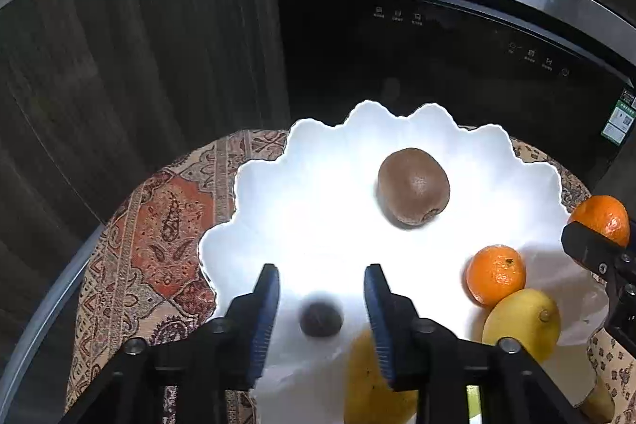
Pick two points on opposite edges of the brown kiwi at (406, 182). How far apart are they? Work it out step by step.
Physical size ≈ 6.0 cm
Edges: (385, 159), (436, 216)
Size in the image = √((436 - 385)² + (216 - 159)²) = 76 px
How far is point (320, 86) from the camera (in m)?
0.494
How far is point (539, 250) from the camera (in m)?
0.191
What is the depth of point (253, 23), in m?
0.426
